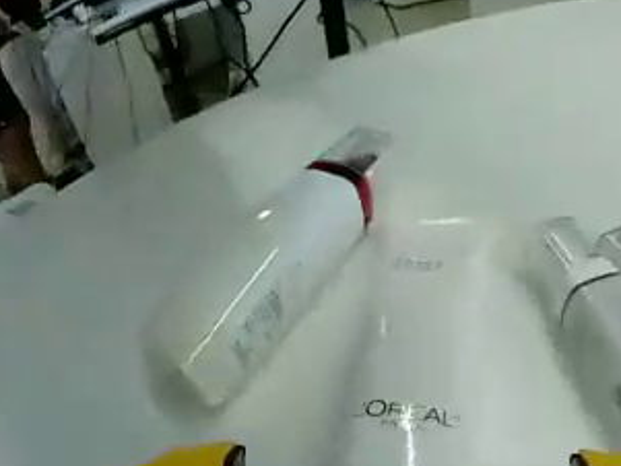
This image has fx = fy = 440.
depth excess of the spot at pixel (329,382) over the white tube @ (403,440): 0.053 m
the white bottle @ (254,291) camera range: 0.176 m
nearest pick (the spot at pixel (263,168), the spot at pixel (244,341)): The spot at pixel (244,341)
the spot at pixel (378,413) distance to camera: 0.133 m
